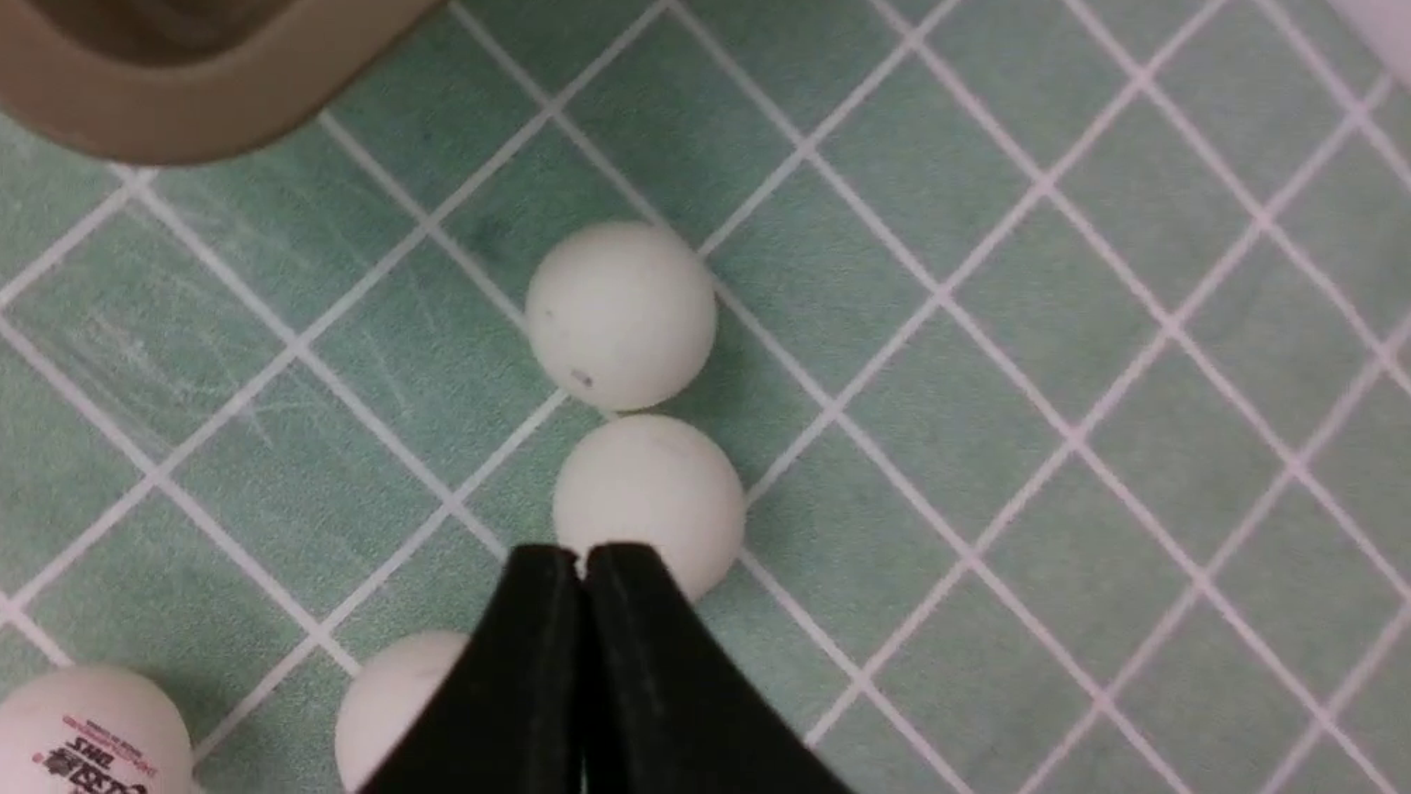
**Would a 0.067m slot accommodate the ball seen at column 623, row 289 widthwise? Answer yes or no.**
Yes.

